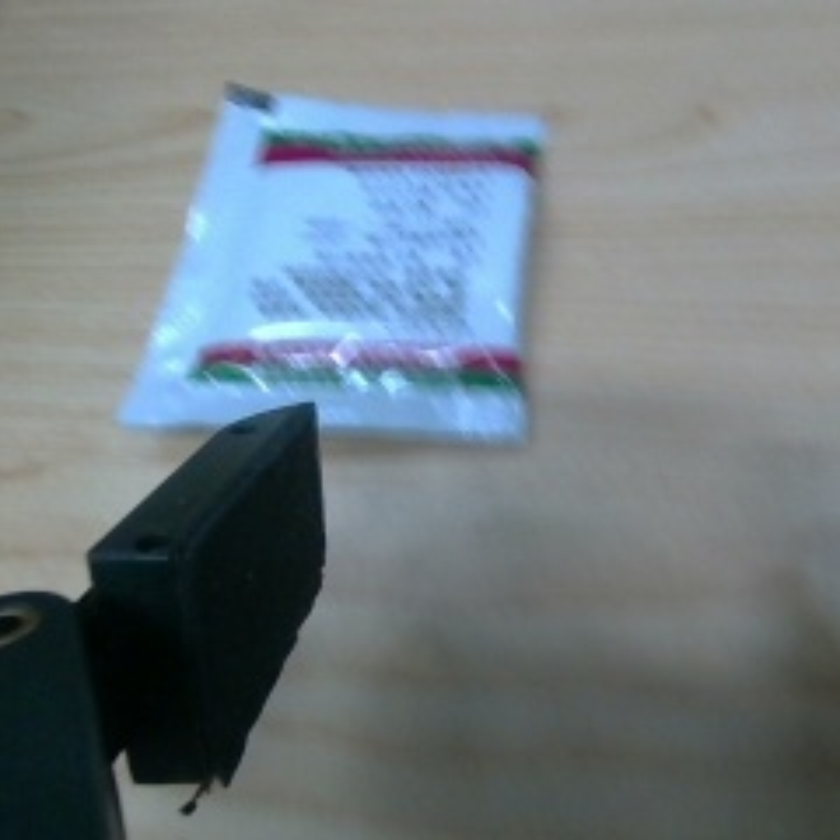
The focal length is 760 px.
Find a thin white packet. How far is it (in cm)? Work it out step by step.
Pixel: (344, 299)
Endpoints: (179, 256), (524, 277)
Apparent size = sqrt((524 - 179)^2 + (277 - 256)^2) = 346 px
Physical size: about 6.9 cm
Distance from the camera = focal length * physical size / apparent size = 760 * 6.9 / 346 = 15.2 cm
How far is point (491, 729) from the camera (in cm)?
10.8
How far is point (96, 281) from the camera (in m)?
0.16
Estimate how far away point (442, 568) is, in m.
0.12
